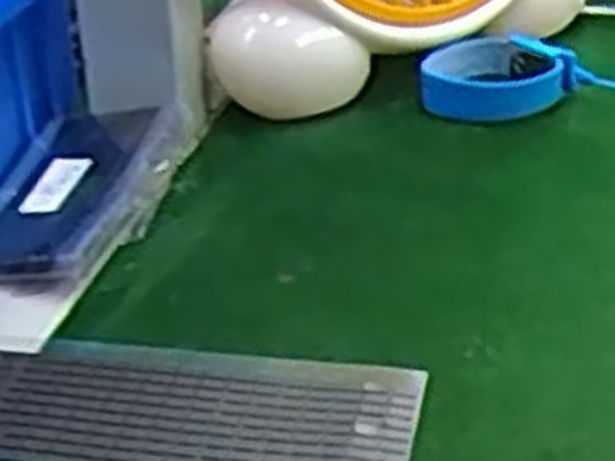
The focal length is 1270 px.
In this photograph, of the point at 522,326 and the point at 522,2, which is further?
the point at 522,2

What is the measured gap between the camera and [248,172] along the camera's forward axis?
0.508m

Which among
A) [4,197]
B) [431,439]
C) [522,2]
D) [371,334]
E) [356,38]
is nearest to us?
[431,439]

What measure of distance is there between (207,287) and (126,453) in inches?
3.42

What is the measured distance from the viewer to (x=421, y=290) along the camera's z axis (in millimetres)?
427

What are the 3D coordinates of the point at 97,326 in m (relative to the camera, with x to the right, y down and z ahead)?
(-0.068, 0.031, 0.411)

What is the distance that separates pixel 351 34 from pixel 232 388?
214 millimetres

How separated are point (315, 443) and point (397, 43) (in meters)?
0.252

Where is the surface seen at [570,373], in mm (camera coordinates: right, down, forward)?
(80, 44, 382)

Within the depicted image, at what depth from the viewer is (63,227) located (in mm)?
455

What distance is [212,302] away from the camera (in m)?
0.421

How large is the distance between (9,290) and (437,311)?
14.3 cm

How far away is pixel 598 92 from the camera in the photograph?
55.0cm

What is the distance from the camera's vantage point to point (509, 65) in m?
0.574

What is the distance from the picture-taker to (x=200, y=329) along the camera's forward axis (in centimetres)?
40.8

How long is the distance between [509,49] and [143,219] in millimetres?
199

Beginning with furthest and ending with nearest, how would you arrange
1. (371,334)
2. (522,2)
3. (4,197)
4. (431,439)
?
(522,2) > (4,197) > (371,334) > (431,439)

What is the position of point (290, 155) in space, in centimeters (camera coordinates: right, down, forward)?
(-0.7, -3.1, 52.4)

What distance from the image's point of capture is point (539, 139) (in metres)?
0.530

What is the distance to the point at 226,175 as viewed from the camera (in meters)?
0.503

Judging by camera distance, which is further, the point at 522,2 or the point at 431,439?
the point at 522,2

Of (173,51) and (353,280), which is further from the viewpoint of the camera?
(173,51)

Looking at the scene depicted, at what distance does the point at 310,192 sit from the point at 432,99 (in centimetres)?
8.3
